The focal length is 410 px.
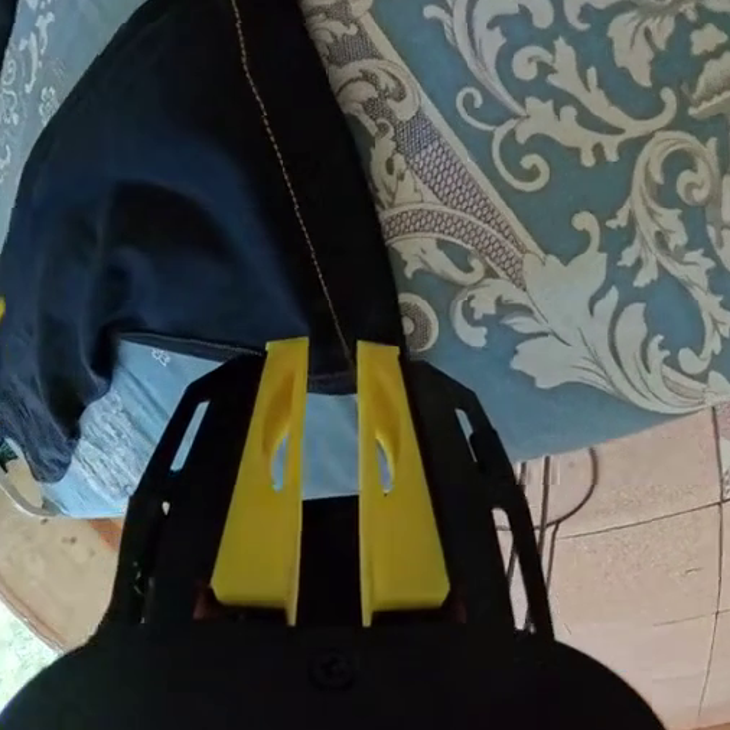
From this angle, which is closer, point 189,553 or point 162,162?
point 189,553

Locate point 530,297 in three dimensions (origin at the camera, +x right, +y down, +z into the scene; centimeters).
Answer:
(5.9, -2.3, 13.8)

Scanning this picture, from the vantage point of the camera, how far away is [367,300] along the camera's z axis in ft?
0.503

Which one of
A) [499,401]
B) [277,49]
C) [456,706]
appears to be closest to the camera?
[456,706]

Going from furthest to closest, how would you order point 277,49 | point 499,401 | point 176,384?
point 176,384 > point 499,401 > point 277,49

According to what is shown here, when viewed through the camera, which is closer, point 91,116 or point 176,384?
point 91,116

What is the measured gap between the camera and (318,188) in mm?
139

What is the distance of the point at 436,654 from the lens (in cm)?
4.8

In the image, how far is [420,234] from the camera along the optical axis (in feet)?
0.466

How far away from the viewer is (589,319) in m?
0.132

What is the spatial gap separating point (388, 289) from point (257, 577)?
0.114m

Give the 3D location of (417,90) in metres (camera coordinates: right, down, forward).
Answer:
(0.019, -0.090, 0.116)

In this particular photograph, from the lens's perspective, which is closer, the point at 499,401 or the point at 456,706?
the point at 456,706

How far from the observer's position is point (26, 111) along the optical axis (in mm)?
189

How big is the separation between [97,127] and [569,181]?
210 mm

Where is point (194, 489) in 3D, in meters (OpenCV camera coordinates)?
(-0.033, 0.025, 0.073)

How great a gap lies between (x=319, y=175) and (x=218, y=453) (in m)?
0.104

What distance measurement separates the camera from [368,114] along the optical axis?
0.414 ft

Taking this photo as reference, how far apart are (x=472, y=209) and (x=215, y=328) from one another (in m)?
0.135

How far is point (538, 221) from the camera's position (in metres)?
0.124

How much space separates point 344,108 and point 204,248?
0.087m

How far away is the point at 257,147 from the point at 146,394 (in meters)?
0.224

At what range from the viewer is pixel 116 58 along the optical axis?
0.446ft
